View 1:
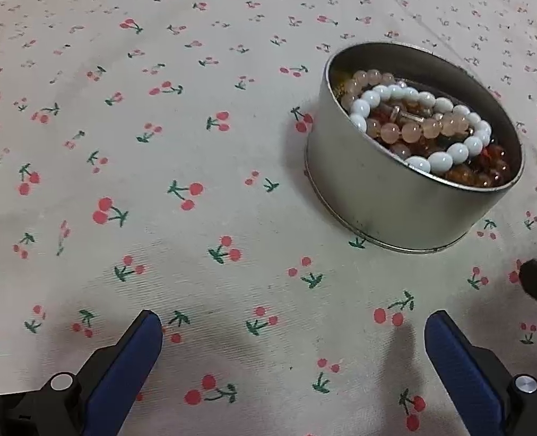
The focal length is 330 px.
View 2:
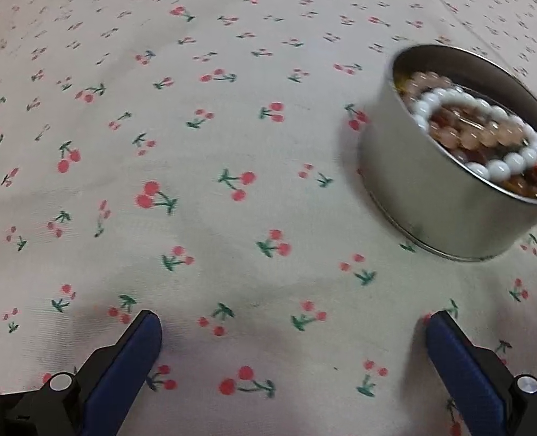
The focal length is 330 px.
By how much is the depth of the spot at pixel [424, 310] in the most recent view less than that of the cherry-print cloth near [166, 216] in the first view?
2.2 cm
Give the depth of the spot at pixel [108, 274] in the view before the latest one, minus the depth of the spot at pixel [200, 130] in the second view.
-2.7 cm
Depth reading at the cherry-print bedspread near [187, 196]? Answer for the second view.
~13.4 cm
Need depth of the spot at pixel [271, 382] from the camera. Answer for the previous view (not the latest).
~10.5 cm
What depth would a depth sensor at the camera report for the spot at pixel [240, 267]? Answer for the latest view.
~12.1 cm
